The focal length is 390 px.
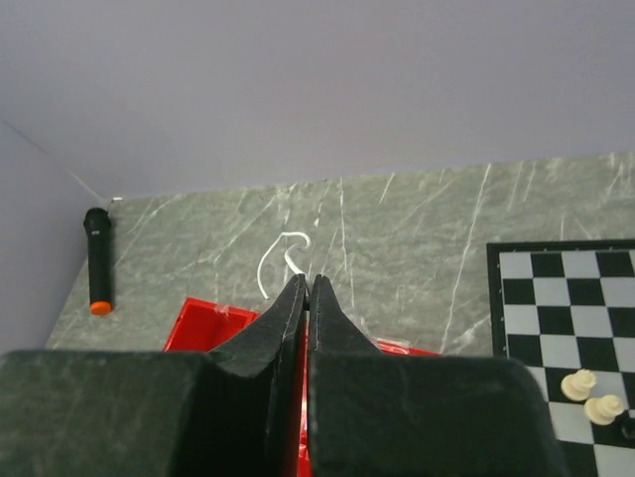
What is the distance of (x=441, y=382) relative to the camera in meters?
0.032

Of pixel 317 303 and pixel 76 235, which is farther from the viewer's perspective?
pixel 76 235

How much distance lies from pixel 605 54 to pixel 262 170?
520 mm

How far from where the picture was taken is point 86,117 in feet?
2.184

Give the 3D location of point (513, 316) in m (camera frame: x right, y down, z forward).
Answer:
(0.227, 0.096, 0.465)

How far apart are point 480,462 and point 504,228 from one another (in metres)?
0.572

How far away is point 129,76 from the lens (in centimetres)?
57.0

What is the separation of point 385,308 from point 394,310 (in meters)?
0.013

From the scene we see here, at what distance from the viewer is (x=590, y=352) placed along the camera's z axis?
0.421 m

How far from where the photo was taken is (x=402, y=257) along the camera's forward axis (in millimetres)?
574

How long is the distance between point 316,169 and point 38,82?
1.519ft

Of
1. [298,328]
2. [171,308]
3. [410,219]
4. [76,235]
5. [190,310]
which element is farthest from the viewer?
[76,235]

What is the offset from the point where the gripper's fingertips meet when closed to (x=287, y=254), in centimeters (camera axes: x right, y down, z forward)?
(-5.6, 1.2, 48.8)

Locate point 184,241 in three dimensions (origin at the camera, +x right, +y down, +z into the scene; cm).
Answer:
(-26.6, 1.1, 73.5)

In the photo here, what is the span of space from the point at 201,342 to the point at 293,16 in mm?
459

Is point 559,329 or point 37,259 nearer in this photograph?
point 559,329

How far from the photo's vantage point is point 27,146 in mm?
748

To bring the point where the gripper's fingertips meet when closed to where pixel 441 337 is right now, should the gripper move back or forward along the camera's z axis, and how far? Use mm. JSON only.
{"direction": "forward", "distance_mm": 351}

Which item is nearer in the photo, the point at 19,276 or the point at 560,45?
the point at 560,45

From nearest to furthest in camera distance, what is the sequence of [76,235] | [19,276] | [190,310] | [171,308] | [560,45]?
[560,45], [190,310], [171,308], [19,276], [76,235]

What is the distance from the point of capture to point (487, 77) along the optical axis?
1.593ft

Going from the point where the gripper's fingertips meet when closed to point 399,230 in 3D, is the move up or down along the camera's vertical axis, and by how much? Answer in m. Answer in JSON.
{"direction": "up", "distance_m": 0.028}

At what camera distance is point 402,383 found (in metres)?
0.032

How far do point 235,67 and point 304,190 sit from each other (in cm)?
24.2

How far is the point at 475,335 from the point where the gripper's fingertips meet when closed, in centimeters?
40.5

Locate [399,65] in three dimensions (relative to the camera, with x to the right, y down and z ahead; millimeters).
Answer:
(94, -216, 490)

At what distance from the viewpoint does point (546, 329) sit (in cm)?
44.7
